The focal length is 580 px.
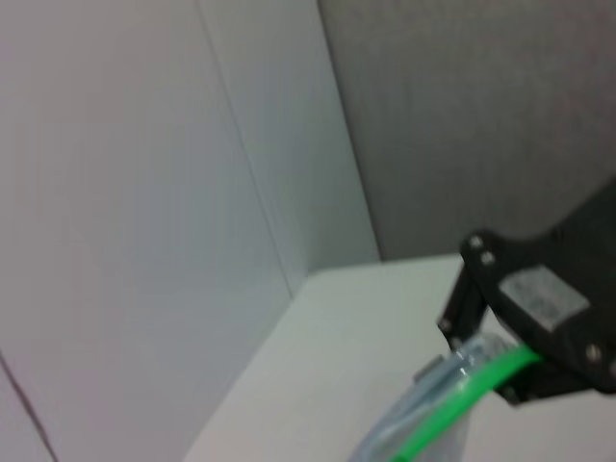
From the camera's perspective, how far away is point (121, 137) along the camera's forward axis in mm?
486

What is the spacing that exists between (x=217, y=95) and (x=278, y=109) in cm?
12.9

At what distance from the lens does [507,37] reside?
78.6 centimetres

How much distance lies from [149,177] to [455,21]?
50.5 centimetres

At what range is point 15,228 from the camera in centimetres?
39.5

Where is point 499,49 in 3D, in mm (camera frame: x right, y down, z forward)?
(265, -248, 795)

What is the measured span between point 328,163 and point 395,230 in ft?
0.67

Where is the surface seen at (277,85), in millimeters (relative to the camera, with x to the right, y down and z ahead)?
(-30, -184, 727)

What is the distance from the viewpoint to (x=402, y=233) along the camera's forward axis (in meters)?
0.98

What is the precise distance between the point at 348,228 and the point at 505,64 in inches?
12.47

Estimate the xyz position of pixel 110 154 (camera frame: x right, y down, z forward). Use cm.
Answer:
(-15.4, -6.4, 47.4)

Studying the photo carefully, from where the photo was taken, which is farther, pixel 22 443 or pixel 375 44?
pixel 375 44

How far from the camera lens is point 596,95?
0.78 meters

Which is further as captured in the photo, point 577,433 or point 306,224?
point 306,224

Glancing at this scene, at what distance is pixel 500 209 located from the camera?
904 millimetres

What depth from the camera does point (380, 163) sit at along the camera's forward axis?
929mm

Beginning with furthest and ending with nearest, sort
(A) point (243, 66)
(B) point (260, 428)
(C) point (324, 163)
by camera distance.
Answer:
(C) point (324, 163), (A) point (243, 66), (B) point (260, 428)

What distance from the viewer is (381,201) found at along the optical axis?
96.2 centimetres

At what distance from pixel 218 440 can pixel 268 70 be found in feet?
1.40

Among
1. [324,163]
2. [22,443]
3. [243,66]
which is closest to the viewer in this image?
[22,443]

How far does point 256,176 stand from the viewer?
0.67 meters

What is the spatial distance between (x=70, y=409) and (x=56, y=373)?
3.0 centimetres

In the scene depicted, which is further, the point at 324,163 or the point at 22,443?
the point at 324,163
